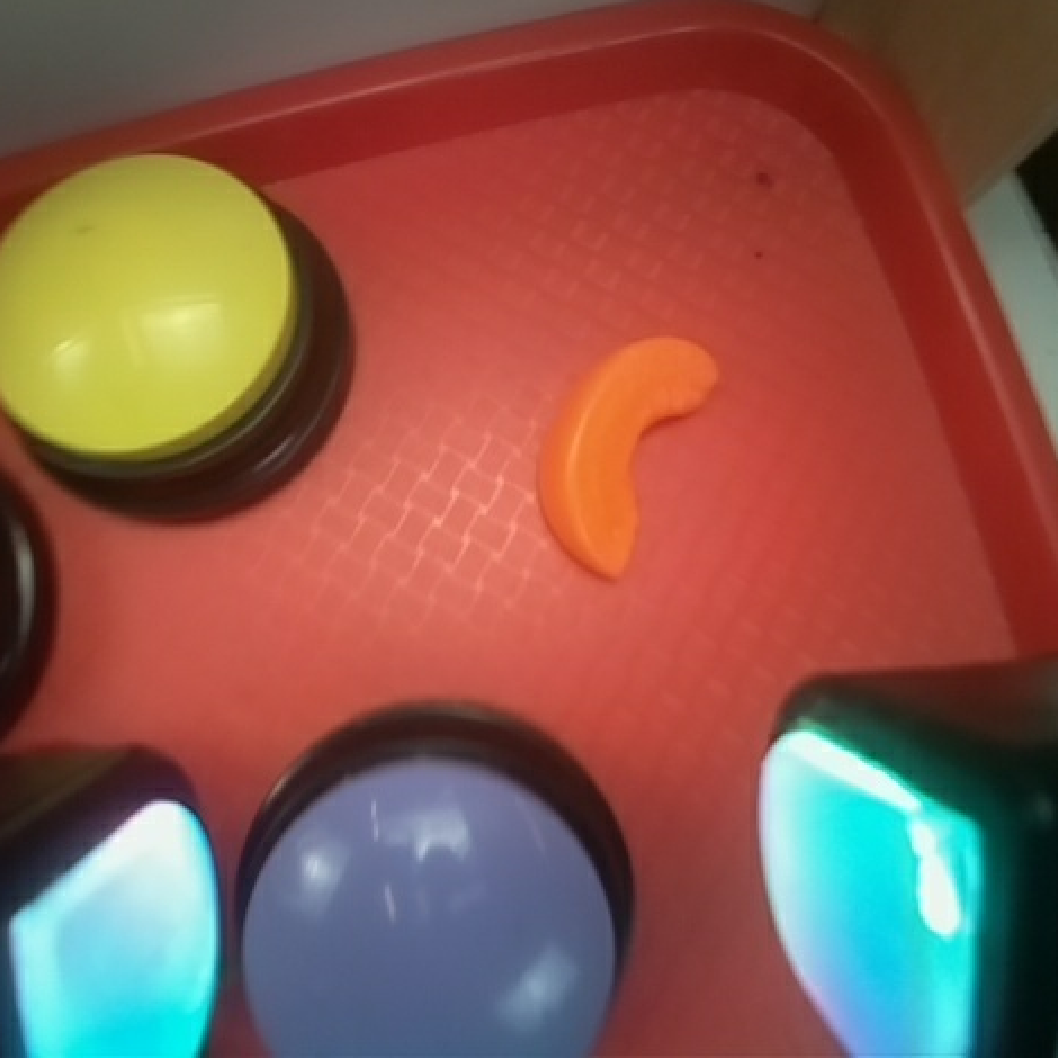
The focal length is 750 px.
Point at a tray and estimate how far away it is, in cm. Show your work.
Location: (536, 196)
Opposite edges: (22, 722), (1039, 422)
Apparent span = √((1039 − 22)² + (722 − 422)²) = 1060 px
Physical span ≈ 25.9 cm
Depth = focal length × physical span ÷ apparent span = 750 × 25.9 ÷ 1060 = 18.3 cm
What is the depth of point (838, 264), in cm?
19.4
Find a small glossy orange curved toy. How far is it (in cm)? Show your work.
Location: (656, 381)
Opposite edges: (564, 546), (666, 338)
Apparent span = √((666 − 564)² + (546 − 338)²) = 232 px
Physical span ≈ 5.6 cm
Depth = focal length × physical span ÷ apparent span = 750 × 5.6 ÷ 232 = 18.1 cm
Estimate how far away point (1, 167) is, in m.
0.182
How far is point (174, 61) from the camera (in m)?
0.175
